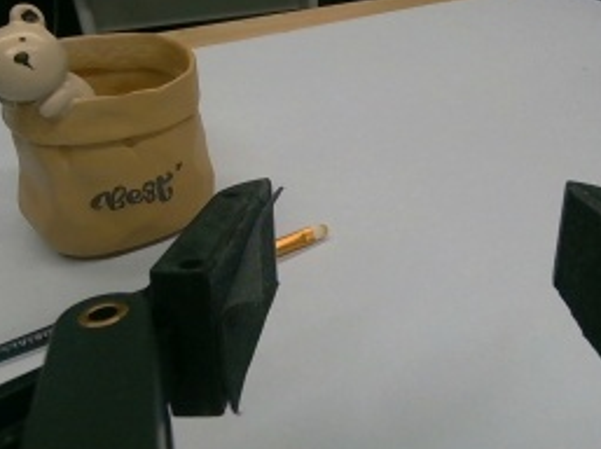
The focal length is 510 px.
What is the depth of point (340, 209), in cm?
26.7
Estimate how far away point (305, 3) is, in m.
1.845
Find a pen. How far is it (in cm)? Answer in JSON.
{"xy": [300, 239], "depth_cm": 24.2}
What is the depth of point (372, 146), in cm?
31.9
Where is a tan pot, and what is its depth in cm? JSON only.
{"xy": [113, 160], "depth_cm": 20.3}
